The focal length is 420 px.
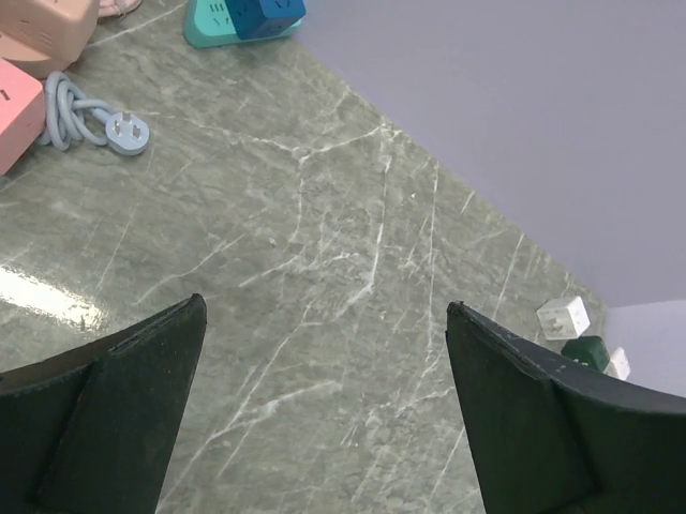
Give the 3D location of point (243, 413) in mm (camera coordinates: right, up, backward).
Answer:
(-98, -155, -419)

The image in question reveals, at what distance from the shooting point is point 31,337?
332mm

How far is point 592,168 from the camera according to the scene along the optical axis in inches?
24.11

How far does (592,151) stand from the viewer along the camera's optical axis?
1.927 ft

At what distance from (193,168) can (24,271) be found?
0.179m

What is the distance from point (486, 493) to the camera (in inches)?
4.29

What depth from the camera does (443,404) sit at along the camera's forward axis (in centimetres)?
58.0

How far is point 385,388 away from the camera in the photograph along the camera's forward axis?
1.730 ft

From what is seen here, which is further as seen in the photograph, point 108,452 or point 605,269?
point 605,269

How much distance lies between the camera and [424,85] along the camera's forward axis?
1.867ft

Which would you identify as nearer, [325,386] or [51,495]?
[51,495]

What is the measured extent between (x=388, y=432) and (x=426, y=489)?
3.80 inches

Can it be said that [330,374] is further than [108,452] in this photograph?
Yes

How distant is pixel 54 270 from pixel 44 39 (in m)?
0.188

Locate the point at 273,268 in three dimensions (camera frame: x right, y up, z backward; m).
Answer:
(-0.076, -0.010, -0.471)

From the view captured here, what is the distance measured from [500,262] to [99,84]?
62.8 centimetres

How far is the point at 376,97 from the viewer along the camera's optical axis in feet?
2.003
